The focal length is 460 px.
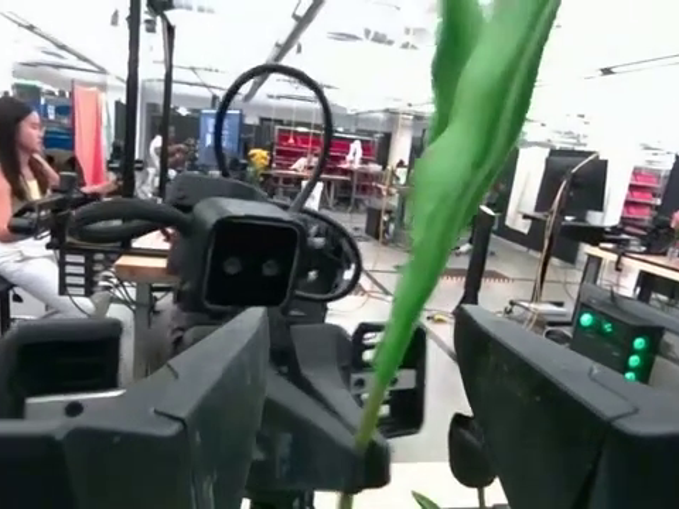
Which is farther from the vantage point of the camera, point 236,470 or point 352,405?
point 352,405

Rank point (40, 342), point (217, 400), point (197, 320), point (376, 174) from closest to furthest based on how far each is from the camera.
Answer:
point (217, 400) → point (40, 342) → point (197, 320) → point (376, 174)

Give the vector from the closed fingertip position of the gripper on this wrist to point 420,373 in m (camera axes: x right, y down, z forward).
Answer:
(0.037, 0.043, 0.127)

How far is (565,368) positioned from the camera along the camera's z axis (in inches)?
2.97

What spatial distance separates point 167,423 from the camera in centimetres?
5.7

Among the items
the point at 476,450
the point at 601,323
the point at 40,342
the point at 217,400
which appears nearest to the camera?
the point at 217,400

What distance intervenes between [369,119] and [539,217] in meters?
2.32

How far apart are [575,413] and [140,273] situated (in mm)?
1757

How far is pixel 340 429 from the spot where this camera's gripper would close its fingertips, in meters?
0.05

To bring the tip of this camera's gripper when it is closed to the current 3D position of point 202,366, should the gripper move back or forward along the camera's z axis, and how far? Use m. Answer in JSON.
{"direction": "back", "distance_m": 0.037}

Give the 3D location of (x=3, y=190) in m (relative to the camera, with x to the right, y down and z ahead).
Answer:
(-1.359, -0.261, 1.759)

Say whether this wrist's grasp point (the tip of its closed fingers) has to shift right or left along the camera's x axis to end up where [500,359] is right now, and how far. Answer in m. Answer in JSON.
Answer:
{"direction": "right", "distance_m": 0.026}

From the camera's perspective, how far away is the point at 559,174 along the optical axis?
3.90m

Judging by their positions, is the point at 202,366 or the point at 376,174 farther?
the point at 376,174

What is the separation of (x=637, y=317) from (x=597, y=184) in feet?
3.93

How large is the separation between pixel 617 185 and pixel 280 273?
4243 millimetres

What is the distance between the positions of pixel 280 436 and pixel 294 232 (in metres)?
0.09

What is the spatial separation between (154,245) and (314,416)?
187.1 cm

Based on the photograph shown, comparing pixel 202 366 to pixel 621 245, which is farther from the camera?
pixel 621 245

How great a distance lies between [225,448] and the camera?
0.07 metres

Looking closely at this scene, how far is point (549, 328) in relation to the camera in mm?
3759

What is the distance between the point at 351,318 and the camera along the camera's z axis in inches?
141.54

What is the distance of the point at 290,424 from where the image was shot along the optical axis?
14.8 centimetres

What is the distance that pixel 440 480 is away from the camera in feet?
2.35

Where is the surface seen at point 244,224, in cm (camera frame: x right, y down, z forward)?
(-4.2, -1.3, 20.0)

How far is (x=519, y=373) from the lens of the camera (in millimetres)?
81

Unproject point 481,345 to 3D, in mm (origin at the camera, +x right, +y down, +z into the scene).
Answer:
(28, 18, 93)
